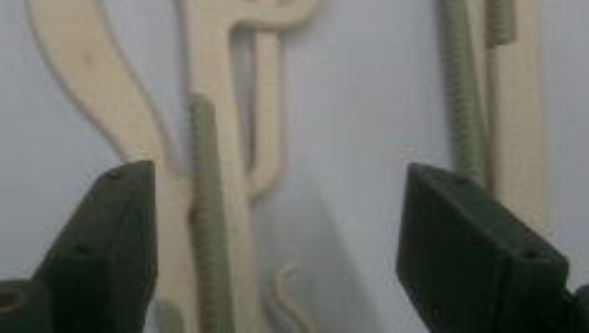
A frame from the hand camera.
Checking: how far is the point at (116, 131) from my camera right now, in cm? 12.8
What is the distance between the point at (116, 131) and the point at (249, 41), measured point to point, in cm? 4.2
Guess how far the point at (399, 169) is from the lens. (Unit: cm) 13.8
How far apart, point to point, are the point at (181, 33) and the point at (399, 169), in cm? 6.6
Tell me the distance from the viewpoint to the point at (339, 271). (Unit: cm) 12.9
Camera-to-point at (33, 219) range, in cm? 12.3
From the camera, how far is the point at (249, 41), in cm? 14.3
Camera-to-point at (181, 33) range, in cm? 14.1
